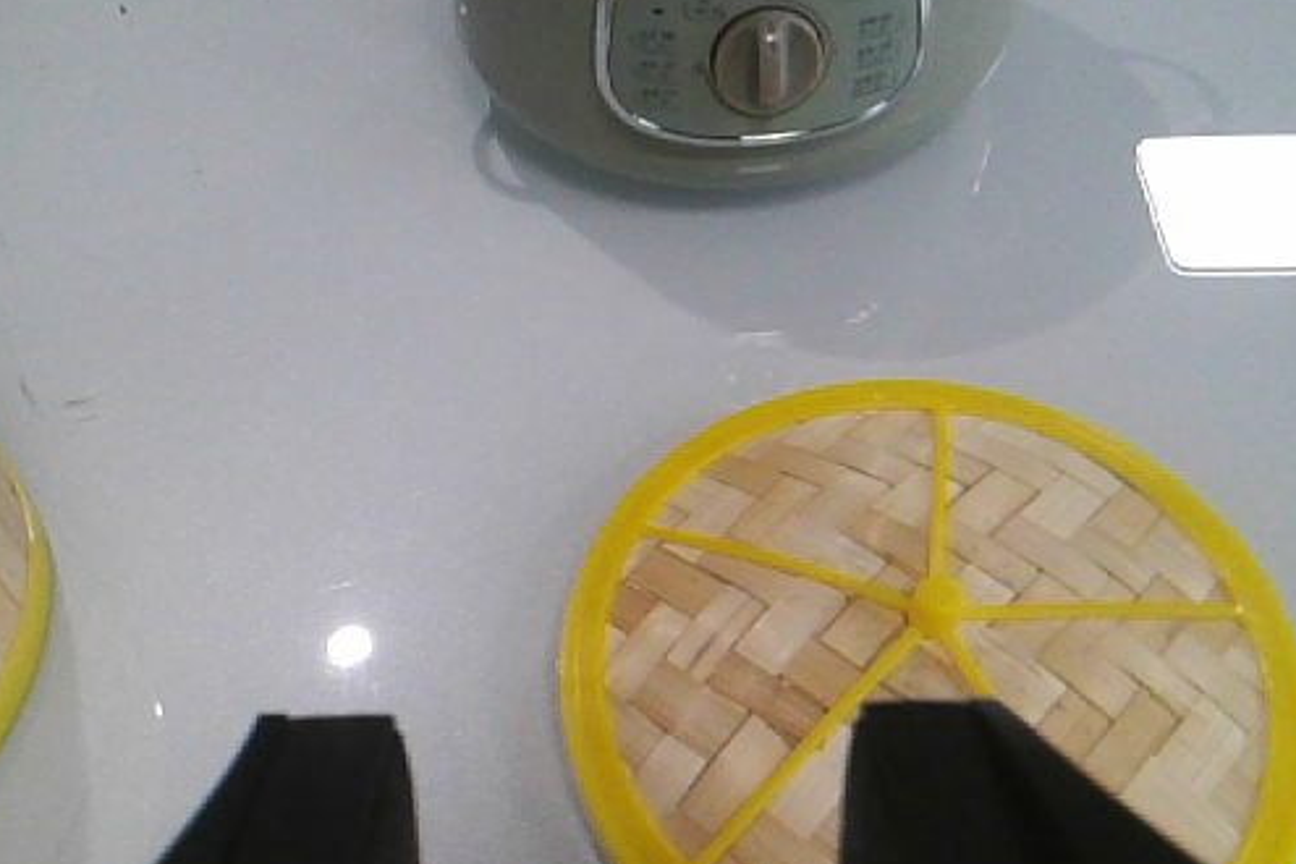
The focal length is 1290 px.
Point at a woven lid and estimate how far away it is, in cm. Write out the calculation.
Location: (857, 543)
Edges: (590, 811), (1255, 562)
Apparent size = √((1255 - 590)² + (811 - 562)²) = 710 px
Real size ≈ 22.1 cm
Distance = focal length · real size / apparent size = 1290 · 22.1 / 710 = 40.2 cm
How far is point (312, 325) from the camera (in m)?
0.517
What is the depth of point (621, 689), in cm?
38.8
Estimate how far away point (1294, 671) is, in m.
0.383
